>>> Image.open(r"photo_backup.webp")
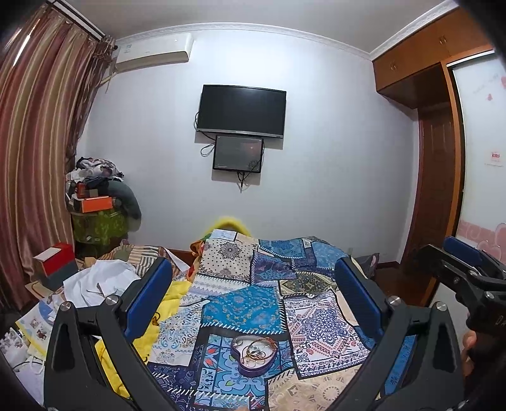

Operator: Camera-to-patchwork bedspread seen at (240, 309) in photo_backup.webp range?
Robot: Its depth is about 1.6ft.
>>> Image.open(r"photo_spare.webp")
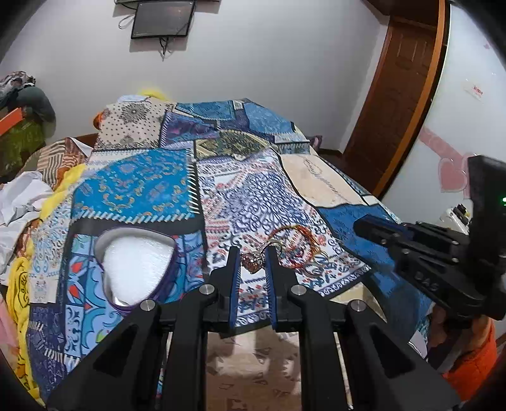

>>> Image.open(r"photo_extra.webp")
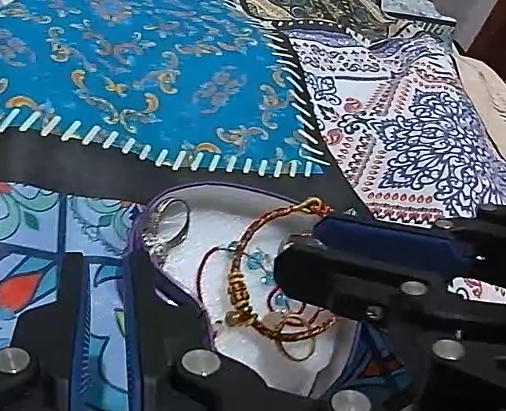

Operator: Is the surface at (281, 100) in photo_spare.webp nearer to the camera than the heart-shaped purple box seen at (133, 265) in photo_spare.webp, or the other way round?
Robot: The nearer one is the heart-shaped purple box seen at (133, 265) in photo_spare.webp.
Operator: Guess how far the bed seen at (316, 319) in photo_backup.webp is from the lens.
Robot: It's about 1.3ft away.
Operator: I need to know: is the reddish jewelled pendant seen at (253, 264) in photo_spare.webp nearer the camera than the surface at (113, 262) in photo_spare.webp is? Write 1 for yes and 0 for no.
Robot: 1
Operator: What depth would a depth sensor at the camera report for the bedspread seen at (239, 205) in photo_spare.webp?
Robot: The camera is 0.8ft from the bedspread seen at (239, 205) in photo_spare.webp.
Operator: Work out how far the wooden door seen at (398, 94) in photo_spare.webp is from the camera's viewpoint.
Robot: Around 4.2ft.
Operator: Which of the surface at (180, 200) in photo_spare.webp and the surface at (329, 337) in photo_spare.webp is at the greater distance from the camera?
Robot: Probably the surface at (180, 200) in photo_spare.webp.
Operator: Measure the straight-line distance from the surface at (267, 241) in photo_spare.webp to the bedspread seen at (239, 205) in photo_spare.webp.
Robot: I get 0.2ft.
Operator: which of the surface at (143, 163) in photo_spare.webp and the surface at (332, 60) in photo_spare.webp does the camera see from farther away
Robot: The surface at (332, 60) in photo_spare.webp, I'd say.
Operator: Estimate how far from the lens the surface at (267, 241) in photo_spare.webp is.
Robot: It's roughly 0.7ft from the lens.
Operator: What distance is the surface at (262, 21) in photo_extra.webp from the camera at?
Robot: It's roughly 1.3ft from the lens.
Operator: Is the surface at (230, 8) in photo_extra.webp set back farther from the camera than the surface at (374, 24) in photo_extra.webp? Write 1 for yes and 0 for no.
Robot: 0
